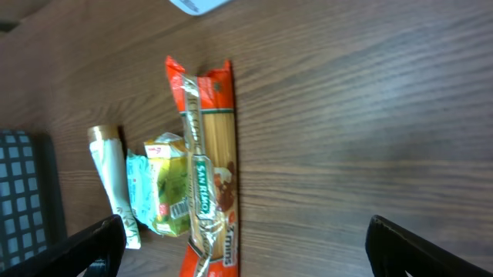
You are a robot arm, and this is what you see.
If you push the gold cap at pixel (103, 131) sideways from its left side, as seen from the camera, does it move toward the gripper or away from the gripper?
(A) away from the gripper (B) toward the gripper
(B)
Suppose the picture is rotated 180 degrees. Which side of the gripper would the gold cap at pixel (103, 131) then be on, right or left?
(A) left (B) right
(B)
